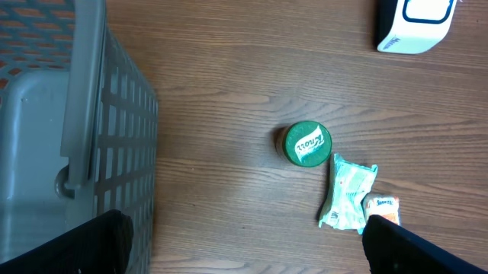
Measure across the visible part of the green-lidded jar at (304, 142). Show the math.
Physical span ≈ 6.1 cm
Opposite edges: (304, 121), (304, 166)
Apparent span = 166 − 121 = 45 px
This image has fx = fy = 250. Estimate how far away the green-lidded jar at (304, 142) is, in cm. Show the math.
Distance from the camera = focal length × physical span / apparent span = 250 × 6.1 / 45 = 33.9 cm
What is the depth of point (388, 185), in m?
0.427
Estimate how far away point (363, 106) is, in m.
0.432
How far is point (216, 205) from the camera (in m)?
0.417
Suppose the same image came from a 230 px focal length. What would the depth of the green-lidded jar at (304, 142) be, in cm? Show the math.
Distance from the camera = focal length × physical span / apparent span = 230 × 6.1 / 45 = 31.2 cm
